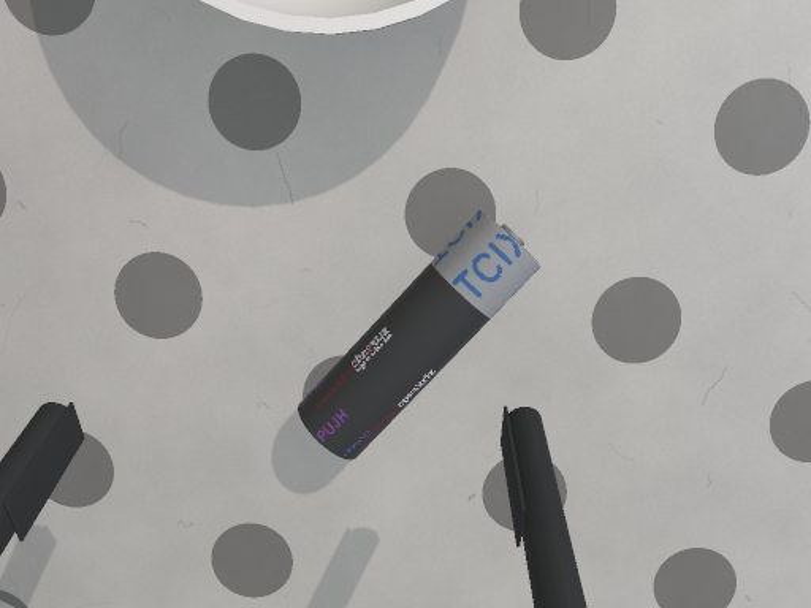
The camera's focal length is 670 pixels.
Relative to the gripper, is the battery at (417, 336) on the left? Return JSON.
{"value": false}

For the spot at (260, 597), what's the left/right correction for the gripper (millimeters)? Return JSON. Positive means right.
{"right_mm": -21}

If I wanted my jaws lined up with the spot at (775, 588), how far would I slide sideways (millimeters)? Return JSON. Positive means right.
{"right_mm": 131}

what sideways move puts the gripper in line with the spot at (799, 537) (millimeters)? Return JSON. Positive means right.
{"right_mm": 136}

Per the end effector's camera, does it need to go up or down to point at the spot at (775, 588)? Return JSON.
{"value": "down"}

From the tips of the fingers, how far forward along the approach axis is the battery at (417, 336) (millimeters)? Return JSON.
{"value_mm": 33}

